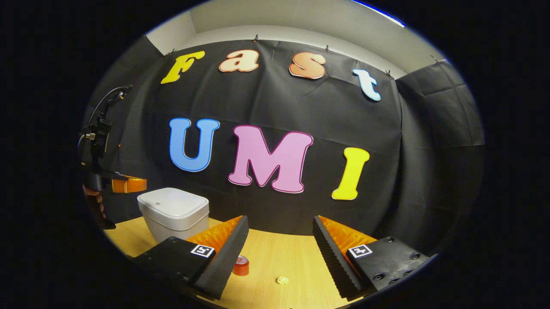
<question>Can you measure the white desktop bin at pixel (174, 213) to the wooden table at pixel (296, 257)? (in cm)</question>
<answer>53.2 centimetres</answer>
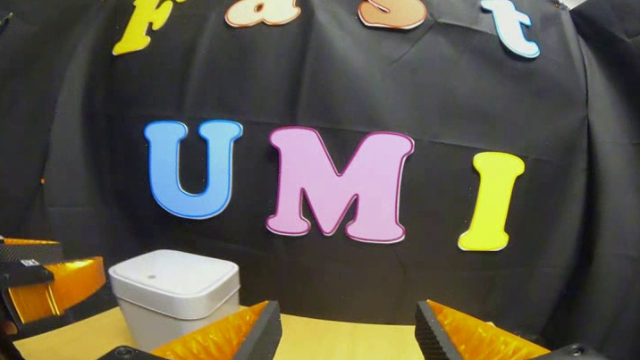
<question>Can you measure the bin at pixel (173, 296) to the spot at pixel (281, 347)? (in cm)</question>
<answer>37.9 centimetres</answer>
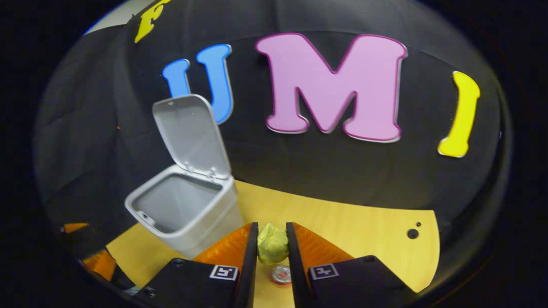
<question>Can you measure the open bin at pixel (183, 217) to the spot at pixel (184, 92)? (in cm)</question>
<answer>48.4 centimetres</answer>
